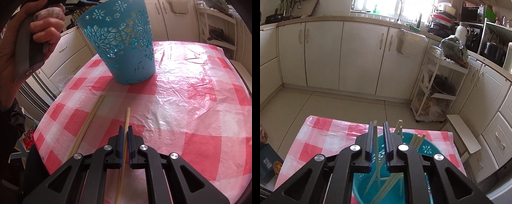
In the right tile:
[request] What's the straight distance from the point at x=314, y=160 over to the white trolley rack at x=438, y=86?
A: 11cm B: 105cm C: 23cm D: 49cm
[reply] B: 105cm
[request] Which one is less deep in the scene, the white trolley rack at x=438, y=86 or the low wooden stool at x=462, y=133?
A: the white trolley rack B: the low wooden stool
[reply] B: the low wooden stool
[request] Say the depth of the point at x=469, y=115.
A: 38cm B: 82cm
[reply] B: 82cm
[request] Is the distance from the camera to the point at x=339, y=24 greater than the distance to the point at x=314, y=160?
A: No B: Yes
[reply] B: Yes
[request] From where this photo was taken, how far away is the point at x=424, y=56?
A: 34cm B: 96cm C: 57cm
[reply] B: 96cm
[request] Between the point at x=469, y=115 and the low wooden stool at x=462, y=133, how far is it?
A: 7cm B: 44cm C: 13cm D: 24cm
[reply] D: 24cm
[request] what's the real distance the point at x=330, y=103 to the point at x=416, y=78
A: 738cm B: 86cm C: 176cm D: 361cm
[reply] B: 86cm
